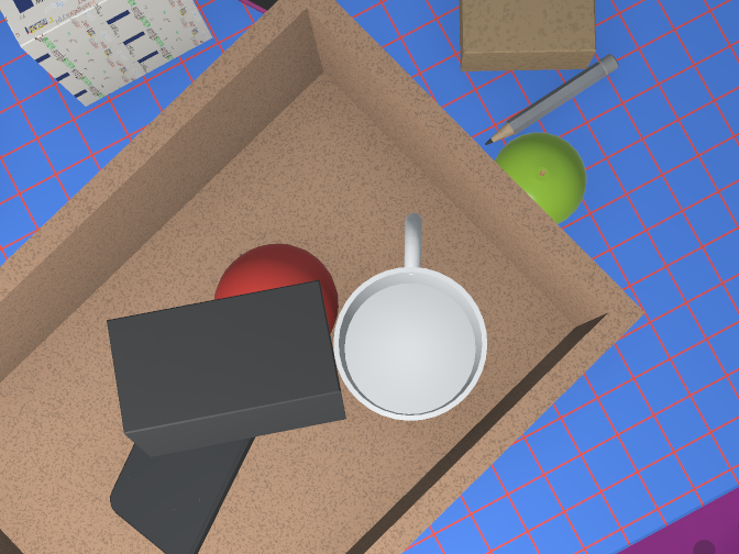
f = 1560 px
Tell me how far into the scene pixel (169, 488) sits, measured from the camera.
1. 954 millimeters 2. 583 millimeters
1
distance camera the box at (225, 369)
1. 247 millimeters 2. 818 millimeters 3. 549 millimeters 4. 368 millimeters
2
Please determine whether pixel (103, 368) is closer to the camera than pixel (311, 395).
1. Yes 2. No
2
depth of the pencil at (555, 98)
1. 2103 millimeters 2. 1006 millimeters 3. 482 millimeters
2
Depth of pixel (425, 307) minus depth of pixel (295, 306)?
1. 175 millimeters 2. 107 millimeters
1
Guess how far the mug at (410, 339) is from the lens.
1. 1000 millimeters 2. 1704 millimeters
1
How far is pixel (617, 277) from where the picture was taken?
1. 2163 millimeters 2. 468 millimeters 3. 4650 millimeters 4. 1007 millimeters
4
